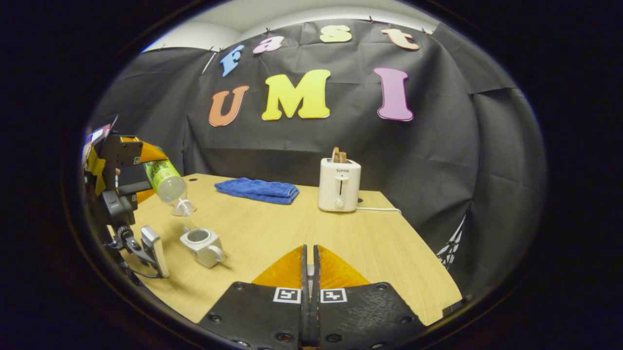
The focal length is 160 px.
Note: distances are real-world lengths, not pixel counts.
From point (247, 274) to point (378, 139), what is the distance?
68.3cm

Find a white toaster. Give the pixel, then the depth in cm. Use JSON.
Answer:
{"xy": [339, 184], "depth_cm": 46.1}

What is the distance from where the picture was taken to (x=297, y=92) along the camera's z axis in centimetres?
65.6

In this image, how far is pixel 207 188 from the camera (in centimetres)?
61.0

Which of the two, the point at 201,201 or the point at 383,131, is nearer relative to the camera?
the point at 201,201

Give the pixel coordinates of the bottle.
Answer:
(168, 182)

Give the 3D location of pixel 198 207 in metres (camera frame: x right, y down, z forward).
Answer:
(-0.389, 0.109, 0.411)

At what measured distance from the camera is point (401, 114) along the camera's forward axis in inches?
20.47

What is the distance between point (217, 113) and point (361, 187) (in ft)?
3.357

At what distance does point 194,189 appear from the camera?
567 millimetres

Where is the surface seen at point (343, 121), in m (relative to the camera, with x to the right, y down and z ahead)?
(0.131, -0.287, 0.629)

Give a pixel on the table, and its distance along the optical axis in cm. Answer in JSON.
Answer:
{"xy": [389, 253], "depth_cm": 25.7}

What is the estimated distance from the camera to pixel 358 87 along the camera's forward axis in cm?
56.6

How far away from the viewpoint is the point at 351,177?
452 millimetres

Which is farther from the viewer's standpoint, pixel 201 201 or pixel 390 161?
pixel 390 161

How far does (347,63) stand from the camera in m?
0.550

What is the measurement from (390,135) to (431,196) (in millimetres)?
382

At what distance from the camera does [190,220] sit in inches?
12.59

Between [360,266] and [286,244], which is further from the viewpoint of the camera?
[286,244]

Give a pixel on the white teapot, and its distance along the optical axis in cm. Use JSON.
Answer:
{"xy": [200, 245], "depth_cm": 17.4}

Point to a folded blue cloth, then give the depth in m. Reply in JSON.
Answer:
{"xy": [258, 190], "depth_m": 0.591}

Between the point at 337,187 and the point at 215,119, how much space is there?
93.6 cm
